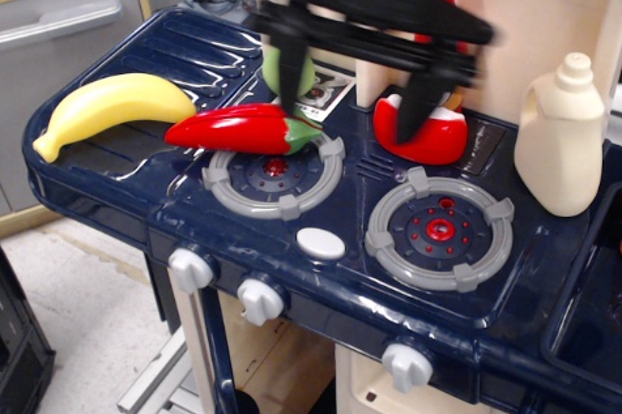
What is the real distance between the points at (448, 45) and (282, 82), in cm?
7.4
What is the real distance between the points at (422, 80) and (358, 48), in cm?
3.1
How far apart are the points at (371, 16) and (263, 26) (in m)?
0.049
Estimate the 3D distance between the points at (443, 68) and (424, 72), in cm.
0.8
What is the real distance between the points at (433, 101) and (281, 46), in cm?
6.9
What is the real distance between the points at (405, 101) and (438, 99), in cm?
3.1
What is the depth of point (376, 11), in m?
0.318
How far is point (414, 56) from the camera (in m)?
0.342
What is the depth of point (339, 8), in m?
0.319
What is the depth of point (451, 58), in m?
0.337
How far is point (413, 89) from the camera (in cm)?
35.7
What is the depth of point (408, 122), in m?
0.359
